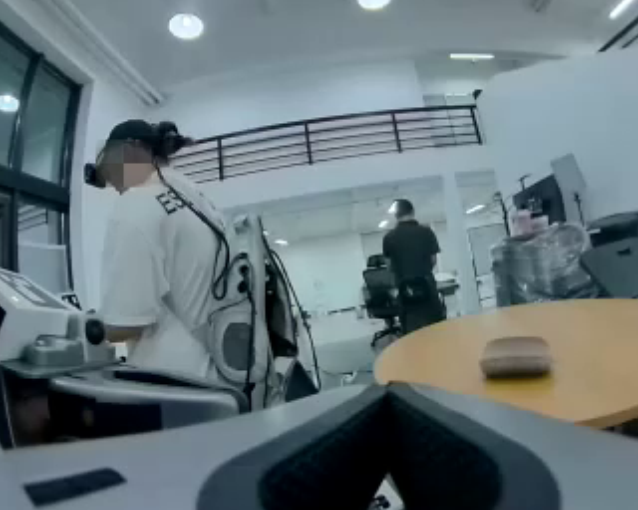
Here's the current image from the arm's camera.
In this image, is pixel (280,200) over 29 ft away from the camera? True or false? False
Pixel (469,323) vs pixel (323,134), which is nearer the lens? pixel (469,323)
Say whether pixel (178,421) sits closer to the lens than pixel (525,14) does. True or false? True
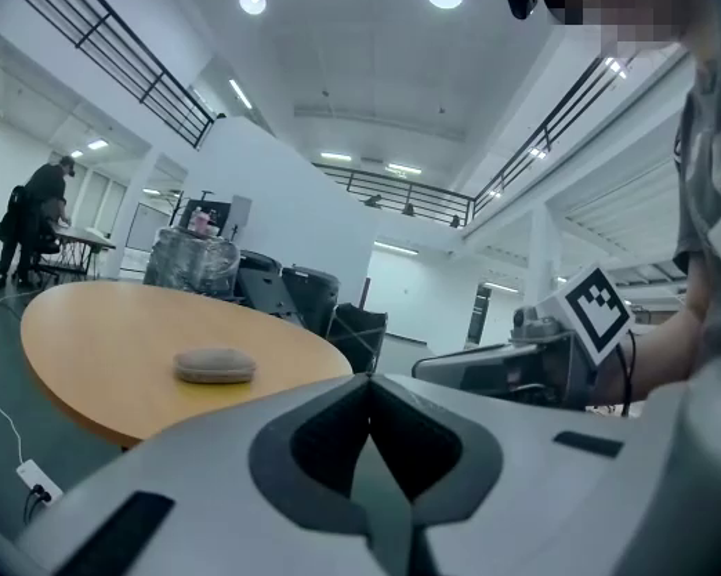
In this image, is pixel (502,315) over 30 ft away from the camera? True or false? False
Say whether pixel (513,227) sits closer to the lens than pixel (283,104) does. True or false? True
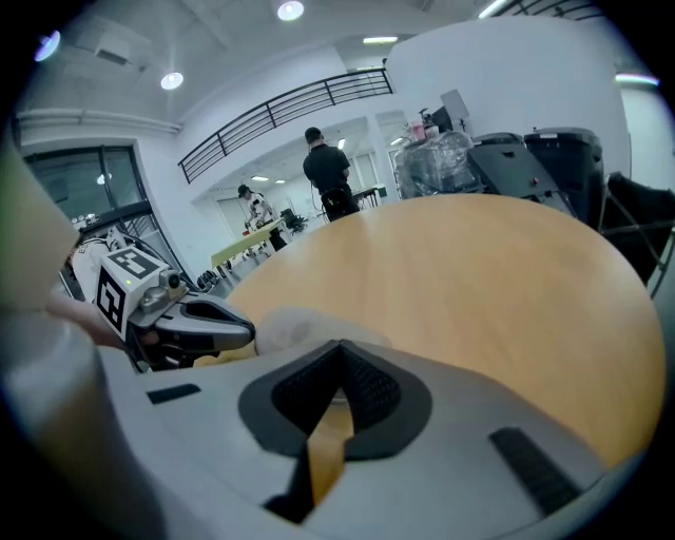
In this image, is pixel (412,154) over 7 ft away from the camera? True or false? False
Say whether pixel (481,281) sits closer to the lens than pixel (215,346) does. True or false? False
